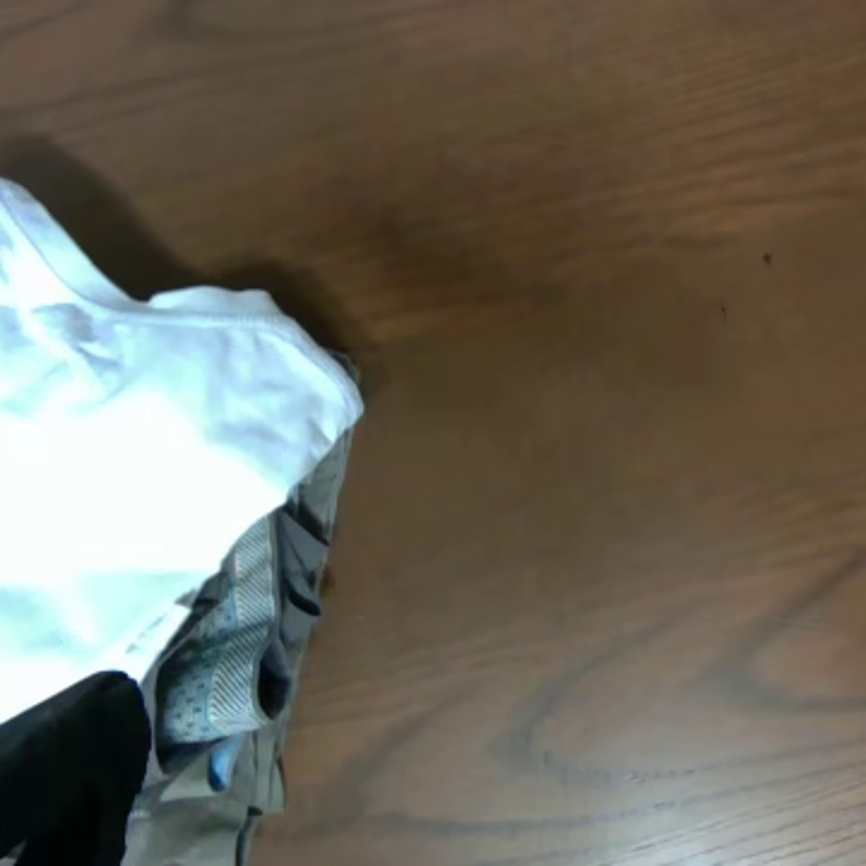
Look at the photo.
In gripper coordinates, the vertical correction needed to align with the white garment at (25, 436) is 7 centimeters down.
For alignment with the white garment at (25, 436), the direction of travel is left.
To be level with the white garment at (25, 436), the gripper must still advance 21 centimeters.
